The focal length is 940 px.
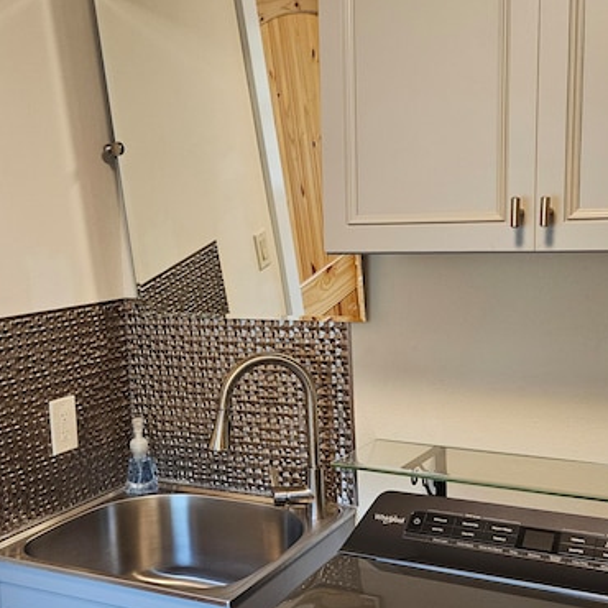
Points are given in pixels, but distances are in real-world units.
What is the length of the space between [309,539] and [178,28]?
1125mm

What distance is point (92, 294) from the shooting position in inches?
85.0

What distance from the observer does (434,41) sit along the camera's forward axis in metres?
1.55

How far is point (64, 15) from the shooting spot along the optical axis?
2.08 meters

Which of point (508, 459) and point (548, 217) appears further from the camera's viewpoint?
point (508, 459)

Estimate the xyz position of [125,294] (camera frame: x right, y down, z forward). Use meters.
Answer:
(-0.43, -0.02, 2.25)

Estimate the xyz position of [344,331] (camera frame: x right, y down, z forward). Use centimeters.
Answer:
(9, 6, 200)

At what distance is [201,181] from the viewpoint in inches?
82.8

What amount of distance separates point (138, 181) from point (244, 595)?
100cm

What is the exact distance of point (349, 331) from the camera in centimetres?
200

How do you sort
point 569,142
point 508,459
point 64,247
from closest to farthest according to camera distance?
point 569,142
point 508,459
point 64,247

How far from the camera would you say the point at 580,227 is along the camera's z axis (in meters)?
1.47

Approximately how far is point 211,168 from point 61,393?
1.97ft

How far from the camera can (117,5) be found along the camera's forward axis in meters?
2.11

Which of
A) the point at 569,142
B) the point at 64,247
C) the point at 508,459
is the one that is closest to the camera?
the point at 569,142

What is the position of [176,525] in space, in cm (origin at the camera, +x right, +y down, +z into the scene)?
(-30, 52, 217)

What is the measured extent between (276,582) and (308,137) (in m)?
0.90

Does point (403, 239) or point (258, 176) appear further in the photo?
point (258, 176)

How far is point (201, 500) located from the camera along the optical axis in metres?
2.14

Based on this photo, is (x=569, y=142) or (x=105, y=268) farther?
(x=105, y=268)

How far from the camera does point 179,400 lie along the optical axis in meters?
2.22

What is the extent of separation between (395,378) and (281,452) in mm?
329

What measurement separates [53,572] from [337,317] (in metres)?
0.77
